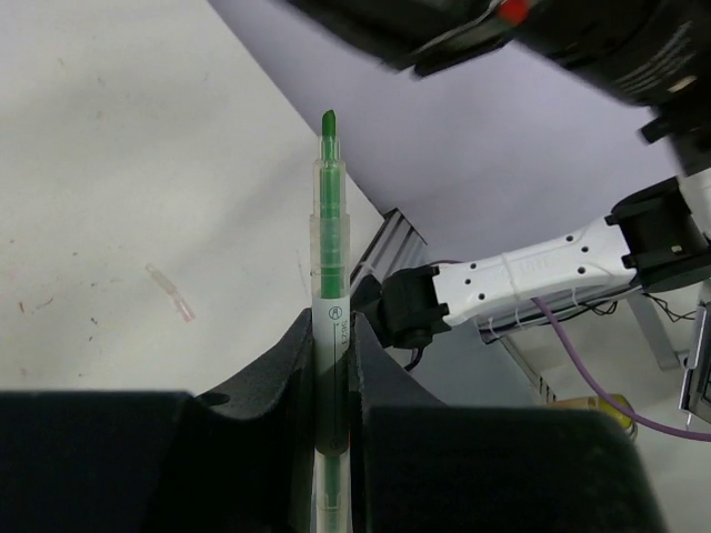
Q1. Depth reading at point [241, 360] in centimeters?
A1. Estimated at 46.0 centimeters.

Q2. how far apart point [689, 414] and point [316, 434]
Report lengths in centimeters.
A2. I'd say 58.4 centimeters.

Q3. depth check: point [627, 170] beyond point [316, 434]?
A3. Yes.

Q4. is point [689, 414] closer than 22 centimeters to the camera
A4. No.

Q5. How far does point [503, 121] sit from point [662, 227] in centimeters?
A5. Close to 31.2 centimeters.

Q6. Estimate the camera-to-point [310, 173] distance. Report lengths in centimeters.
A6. Point [310, 173] sits about 66.5 centimeters away.

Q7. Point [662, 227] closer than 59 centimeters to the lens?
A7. Yes.

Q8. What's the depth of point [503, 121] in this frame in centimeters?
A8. It's 64.4 centimeters away.

